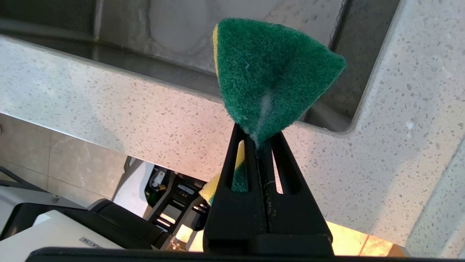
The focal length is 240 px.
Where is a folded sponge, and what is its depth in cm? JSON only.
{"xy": [272, 72], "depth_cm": 10.1}
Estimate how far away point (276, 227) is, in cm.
6.9
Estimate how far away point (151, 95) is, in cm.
27.8
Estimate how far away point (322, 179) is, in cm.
26.8
